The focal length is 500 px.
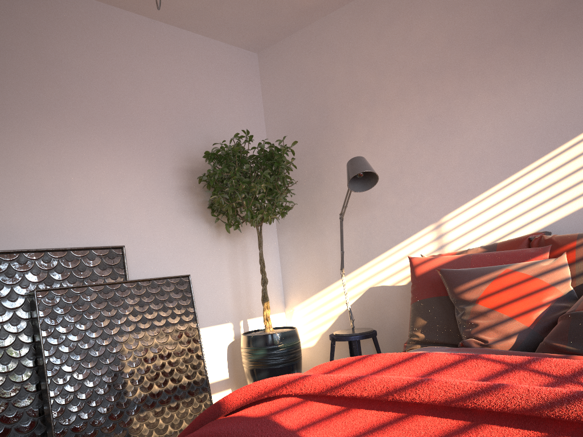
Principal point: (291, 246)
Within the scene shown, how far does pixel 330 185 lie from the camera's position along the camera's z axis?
156 inches

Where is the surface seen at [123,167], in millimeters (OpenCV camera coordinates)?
(-1133, -530, 3394)

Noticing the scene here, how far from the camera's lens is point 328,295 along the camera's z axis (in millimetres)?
4030

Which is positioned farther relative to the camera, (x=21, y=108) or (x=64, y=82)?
(x=64, y=82)

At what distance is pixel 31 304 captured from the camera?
9.07 feet

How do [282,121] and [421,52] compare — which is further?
[282,121]

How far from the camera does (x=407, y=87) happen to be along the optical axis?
348 centimetres

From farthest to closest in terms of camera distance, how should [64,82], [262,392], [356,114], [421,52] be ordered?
[356,114], [421,52], [64,82], [262,392]

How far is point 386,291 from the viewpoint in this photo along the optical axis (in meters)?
3.65

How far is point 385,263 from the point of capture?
366 cm

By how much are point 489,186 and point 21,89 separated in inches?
113

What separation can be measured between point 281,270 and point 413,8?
2.25 meters

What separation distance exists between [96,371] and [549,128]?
115 inches

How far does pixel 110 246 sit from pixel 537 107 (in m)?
2.70

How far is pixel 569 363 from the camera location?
1364 mm

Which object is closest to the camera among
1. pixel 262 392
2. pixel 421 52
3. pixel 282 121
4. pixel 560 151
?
pixel 262 392

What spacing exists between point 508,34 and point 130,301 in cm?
281

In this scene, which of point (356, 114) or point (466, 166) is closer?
point (466, 166)

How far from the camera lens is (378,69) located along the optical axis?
3632 millimetres

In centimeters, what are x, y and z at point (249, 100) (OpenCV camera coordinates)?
(-36, -125, 433)

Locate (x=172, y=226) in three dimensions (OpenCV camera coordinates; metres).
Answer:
(-0.86, -0.14, 3.62)

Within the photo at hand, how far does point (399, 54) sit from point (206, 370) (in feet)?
8.35

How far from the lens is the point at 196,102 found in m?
3.91
